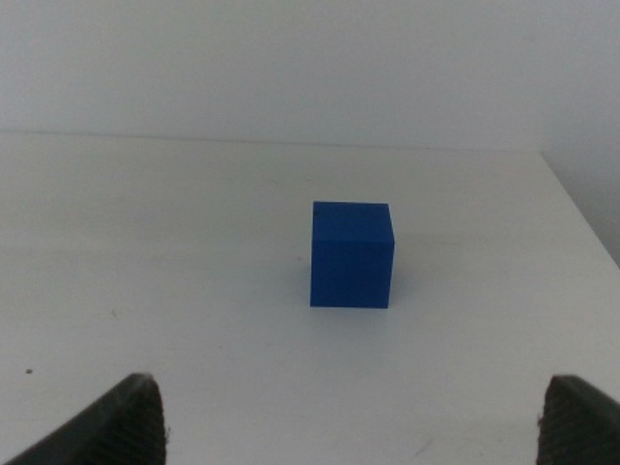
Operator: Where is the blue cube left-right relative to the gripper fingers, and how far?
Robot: right 1.2 cm
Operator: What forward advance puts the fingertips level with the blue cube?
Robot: 25.5 cm
